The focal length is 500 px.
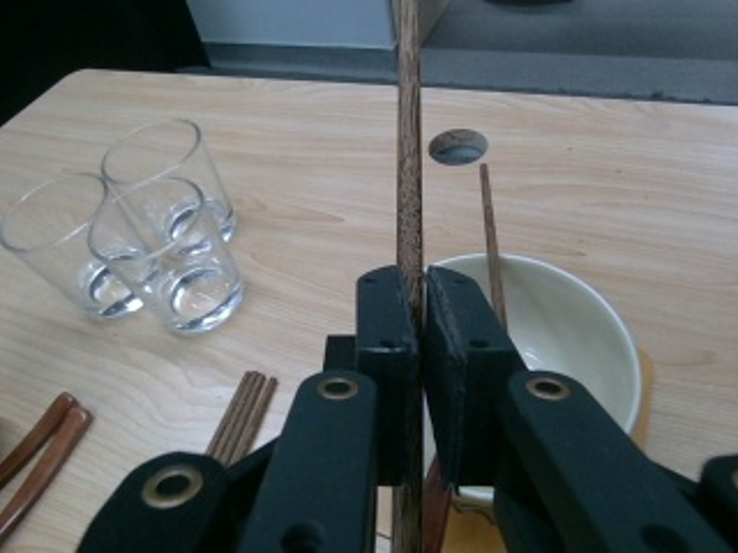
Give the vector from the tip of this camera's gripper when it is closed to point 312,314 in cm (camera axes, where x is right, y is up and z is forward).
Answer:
(-4.7, -1.9, 22.9)

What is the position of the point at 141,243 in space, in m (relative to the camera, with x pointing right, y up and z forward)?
(-0.155, 0.023, 0.341)

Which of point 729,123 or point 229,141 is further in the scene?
point 229,141

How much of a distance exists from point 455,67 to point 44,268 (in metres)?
1.526

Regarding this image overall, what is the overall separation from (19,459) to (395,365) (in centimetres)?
33.1

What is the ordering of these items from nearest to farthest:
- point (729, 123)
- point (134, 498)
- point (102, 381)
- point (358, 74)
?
1. point (134, 498)
2. point (102, 381)
3. point (729, 123)
4. point (358, 74)

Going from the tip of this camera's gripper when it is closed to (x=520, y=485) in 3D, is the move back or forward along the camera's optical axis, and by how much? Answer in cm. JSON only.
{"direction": "back", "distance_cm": 4.2}

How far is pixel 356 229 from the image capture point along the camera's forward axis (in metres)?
0.384

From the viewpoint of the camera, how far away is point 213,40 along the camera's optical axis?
182.9cm

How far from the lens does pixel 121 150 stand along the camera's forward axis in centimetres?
36.4

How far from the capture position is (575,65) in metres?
1.500

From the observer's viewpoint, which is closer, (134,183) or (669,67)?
(134,183)

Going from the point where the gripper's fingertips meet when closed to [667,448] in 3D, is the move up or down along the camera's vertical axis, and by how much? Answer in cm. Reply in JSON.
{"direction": "down", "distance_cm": 7.9}

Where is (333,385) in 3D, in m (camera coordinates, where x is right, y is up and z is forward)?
(-0.005, -0.016, 0.072)

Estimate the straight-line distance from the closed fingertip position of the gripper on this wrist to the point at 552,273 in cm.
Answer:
15.6

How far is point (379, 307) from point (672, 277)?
11.38 inches

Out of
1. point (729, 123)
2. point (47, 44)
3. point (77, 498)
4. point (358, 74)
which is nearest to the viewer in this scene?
point (77, 498)

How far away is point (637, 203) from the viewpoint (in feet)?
1.152

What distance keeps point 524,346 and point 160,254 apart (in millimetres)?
210

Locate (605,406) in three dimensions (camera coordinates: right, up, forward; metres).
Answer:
(0.104, -0.058, 0.220)

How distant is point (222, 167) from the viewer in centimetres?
46.7

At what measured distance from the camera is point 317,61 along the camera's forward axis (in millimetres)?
1733

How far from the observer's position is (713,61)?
139.5cm

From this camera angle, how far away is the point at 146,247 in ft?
1.136

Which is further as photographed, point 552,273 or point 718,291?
point 718,291

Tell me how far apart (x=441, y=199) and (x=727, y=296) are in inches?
7.69

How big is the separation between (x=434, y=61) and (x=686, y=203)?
147.1 centimetres
